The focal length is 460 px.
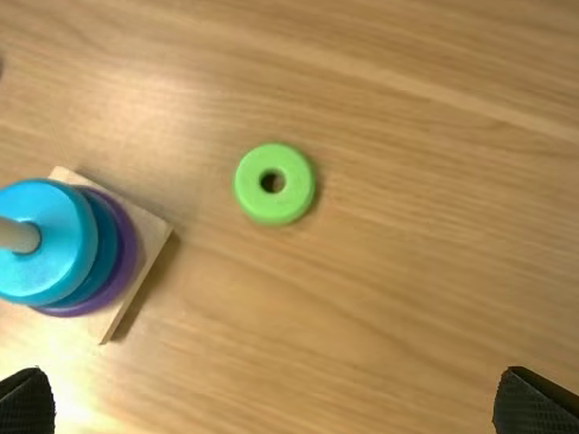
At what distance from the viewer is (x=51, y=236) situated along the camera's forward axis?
8.48 inches

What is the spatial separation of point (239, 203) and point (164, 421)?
0.144 m

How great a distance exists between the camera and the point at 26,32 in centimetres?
32.3

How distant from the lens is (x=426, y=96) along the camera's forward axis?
12.79 inches

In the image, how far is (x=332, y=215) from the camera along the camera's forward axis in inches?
12.08

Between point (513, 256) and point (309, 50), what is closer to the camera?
point (513, 256)

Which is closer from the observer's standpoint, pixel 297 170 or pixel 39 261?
pixel 39 261

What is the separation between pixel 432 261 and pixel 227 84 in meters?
0.184

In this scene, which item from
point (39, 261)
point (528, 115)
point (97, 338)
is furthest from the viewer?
point (528, 115)

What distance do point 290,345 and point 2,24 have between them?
0.305 metres

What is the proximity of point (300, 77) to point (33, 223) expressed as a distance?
19.7cm

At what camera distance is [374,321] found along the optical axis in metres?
0.295

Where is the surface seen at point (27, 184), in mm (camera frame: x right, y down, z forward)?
(-129, -16, 221)

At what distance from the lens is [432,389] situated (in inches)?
11.38

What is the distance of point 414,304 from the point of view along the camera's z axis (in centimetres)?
29.8

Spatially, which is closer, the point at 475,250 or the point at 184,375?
the point at 184,375

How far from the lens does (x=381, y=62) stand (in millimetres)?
328

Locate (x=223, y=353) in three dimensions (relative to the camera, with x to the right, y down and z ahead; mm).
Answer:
(-42, 87, 288)

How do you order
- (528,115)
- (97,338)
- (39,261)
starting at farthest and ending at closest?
(528,115) > (97,338) > (39,261)

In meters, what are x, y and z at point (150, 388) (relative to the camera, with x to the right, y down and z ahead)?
(-0.087, 0.107, 0.282)

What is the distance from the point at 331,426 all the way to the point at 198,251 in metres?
0.138

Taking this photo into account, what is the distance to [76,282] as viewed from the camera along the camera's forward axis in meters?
0.220

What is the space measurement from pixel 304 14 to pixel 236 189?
143 mm
